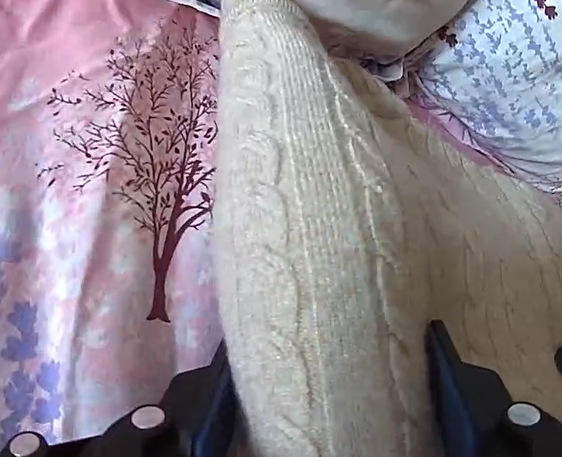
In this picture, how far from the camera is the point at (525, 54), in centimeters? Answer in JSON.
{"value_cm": 21.8}
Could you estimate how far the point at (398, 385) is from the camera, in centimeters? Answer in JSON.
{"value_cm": 9.2}
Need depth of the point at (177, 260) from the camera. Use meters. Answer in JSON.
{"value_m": 0.132}
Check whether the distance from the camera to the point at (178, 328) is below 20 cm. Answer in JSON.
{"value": true}
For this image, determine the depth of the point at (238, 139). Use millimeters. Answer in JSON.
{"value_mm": 120}
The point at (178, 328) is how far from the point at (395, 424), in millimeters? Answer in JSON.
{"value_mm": 66}
